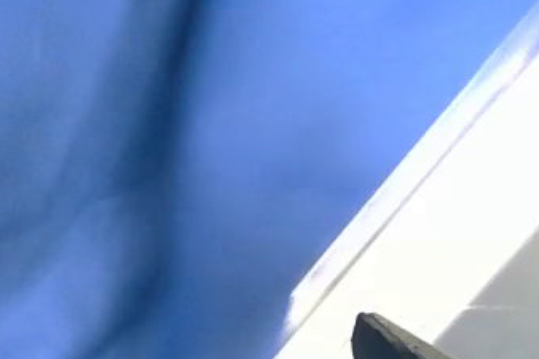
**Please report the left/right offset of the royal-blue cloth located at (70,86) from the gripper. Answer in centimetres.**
left: 3.3

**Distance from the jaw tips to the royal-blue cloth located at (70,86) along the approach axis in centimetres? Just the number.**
7.8

